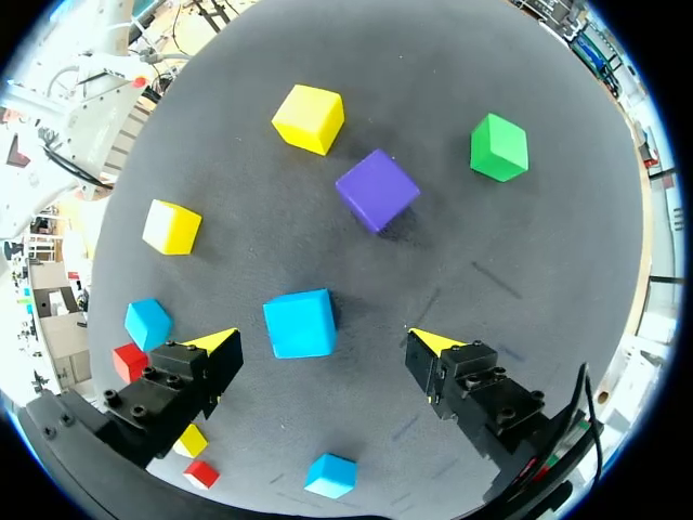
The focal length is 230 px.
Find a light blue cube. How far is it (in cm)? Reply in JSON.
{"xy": [300, 322], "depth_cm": 10.7}
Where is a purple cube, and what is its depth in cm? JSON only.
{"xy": [376, 190], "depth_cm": 10.2}
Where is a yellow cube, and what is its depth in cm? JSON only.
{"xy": [308, 118], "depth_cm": 10.7}
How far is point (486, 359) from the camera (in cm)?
6.0
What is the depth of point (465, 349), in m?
0.069
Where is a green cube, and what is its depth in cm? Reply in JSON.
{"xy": [499, 146], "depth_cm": 9.4}
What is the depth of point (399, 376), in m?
0.128
